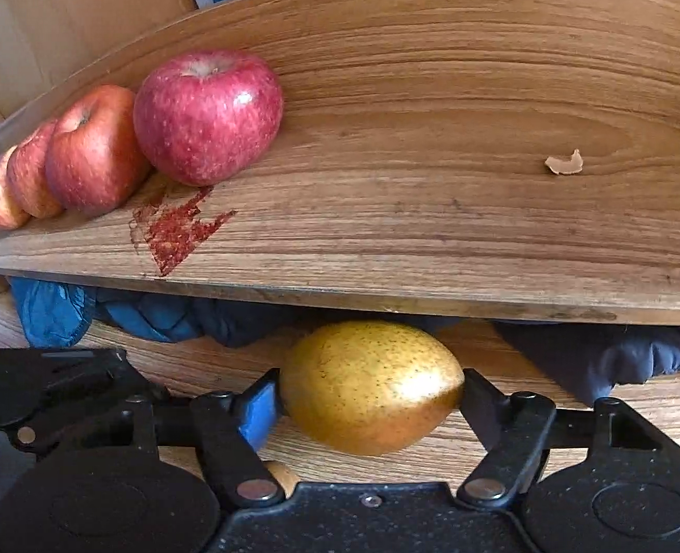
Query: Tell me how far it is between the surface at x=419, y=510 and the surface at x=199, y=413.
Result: The surface at x=419, y=510 and the surface at x=199, y=413 sit about 5.7 cm from each other.
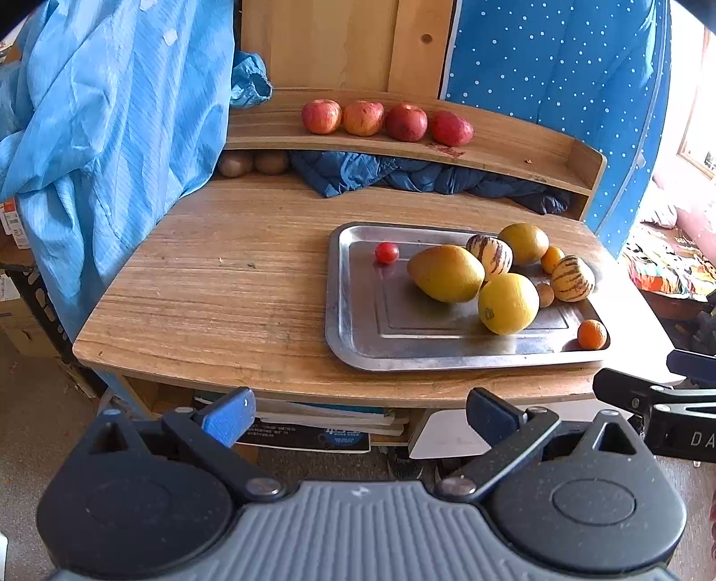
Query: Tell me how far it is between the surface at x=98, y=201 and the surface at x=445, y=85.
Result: The surface at x=98, y=201 and the surface at x=445, y=85 sit about 55.8 cm from each other.
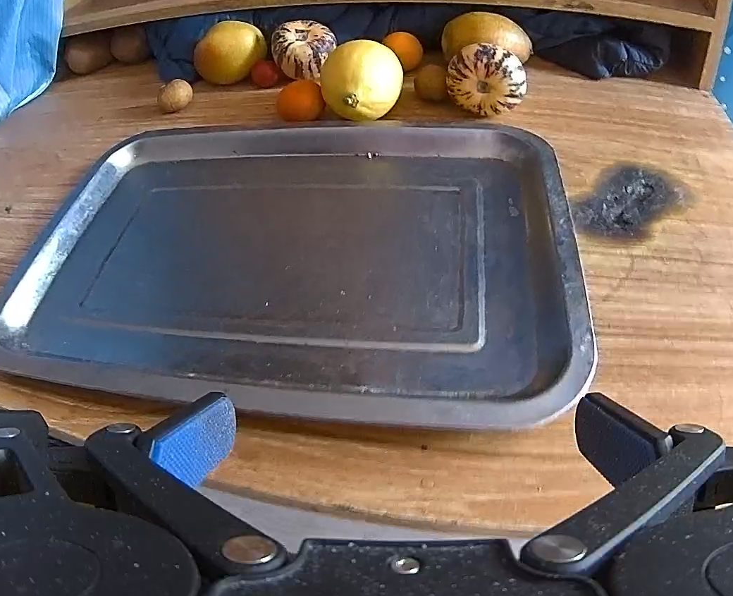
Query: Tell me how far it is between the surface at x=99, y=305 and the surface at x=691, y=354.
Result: The surface at x=99, y=305 and the surface at x=691, y=354 sit about 29.3 cm from each other.
